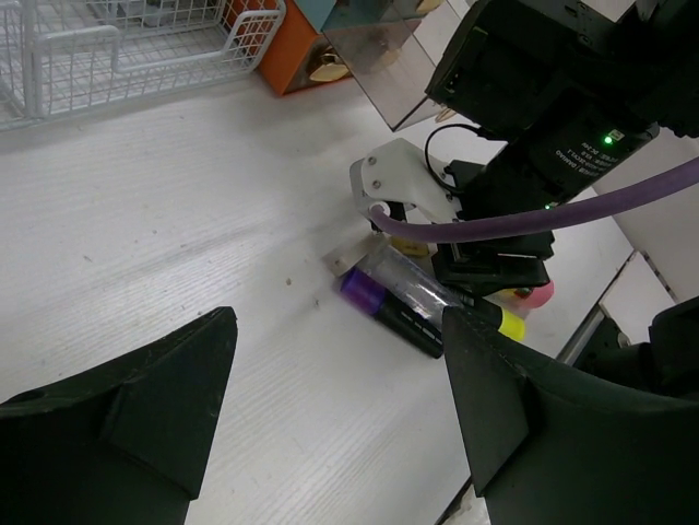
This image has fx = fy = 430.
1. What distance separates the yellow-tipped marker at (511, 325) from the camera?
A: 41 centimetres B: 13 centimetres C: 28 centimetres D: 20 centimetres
A
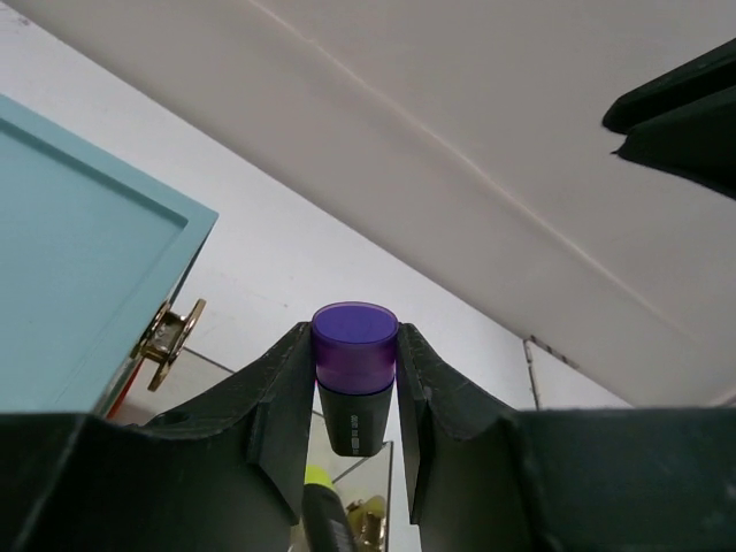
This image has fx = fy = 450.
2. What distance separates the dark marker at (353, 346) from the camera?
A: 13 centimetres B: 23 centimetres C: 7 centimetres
A
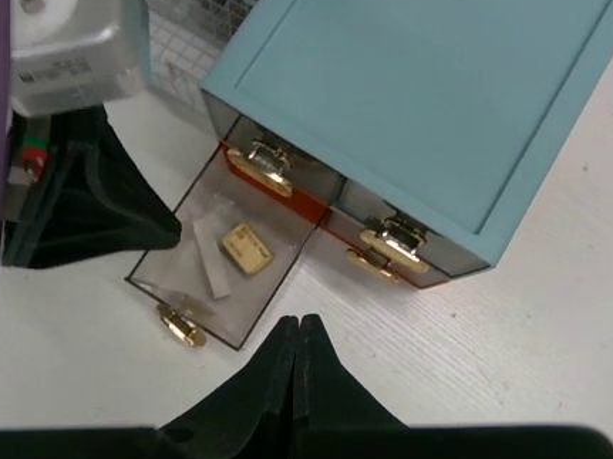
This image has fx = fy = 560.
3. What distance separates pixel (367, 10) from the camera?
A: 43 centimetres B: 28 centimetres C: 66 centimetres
B
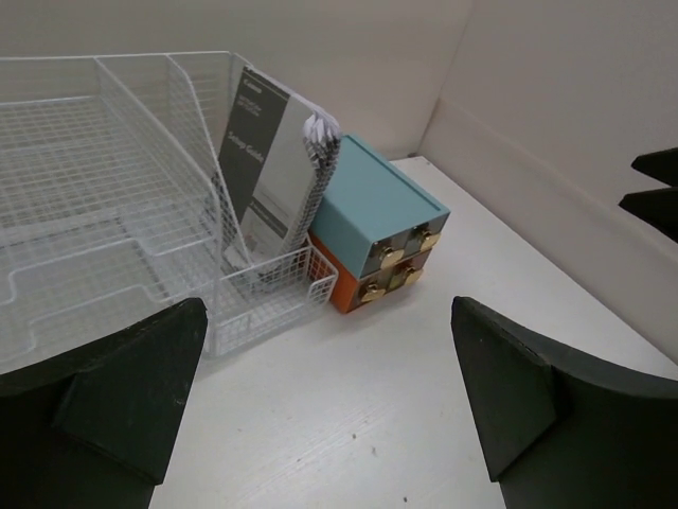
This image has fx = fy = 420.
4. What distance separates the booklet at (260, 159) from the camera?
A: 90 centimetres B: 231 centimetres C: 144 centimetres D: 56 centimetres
D
